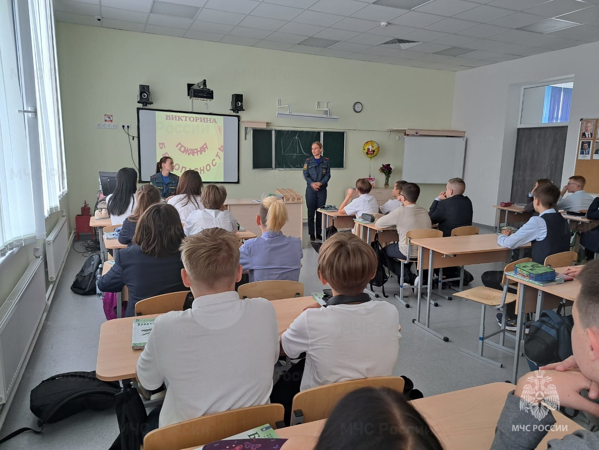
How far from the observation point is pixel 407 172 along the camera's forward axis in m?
9.52

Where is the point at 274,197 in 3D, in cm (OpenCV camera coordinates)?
(-22, -24, 361)

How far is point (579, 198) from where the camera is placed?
6.15 meters

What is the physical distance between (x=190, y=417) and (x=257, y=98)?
7.40m

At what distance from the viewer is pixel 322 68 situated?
851cm

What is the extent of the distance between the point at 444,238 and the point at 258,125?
4.96 m

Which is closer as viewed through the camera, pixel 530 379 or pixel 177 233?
pixel 530 379

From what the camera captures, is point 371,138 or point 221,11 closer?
point 221,11

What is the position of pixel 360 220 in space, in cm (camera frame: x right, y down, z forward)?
(76, -6, 508)

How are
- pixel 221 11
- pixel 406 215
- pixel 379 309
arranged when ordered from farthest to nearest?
pixel 221 11, pixel 406 215, pixel 379 309

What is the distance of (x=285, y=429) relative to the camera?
118 centimetres

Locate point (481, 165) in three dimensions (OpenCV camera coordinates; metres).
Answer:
(4.15, -1.36, 9.26)

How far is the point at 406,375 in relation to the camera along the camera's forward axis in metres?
2.87

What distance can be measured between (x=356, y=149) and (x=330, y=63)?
188 cm

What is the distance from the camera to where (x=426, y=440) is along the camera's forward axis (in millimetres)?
496

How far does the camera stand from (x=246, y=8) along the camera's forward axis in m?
5.74

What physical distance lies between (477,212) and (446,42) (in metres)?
3.95

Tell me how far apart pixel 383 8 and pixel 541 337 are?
4989mm

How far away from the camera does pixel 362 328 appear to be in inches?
59.7

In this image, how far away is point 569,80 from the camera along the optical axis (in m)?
7.57

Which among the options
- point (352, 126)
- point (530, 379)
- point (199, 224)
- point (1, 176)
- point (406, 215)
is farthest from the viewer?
point (352, 126)

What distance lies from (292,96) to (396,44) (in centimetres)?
221

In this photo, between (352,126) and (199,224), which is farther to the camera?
(352,126)
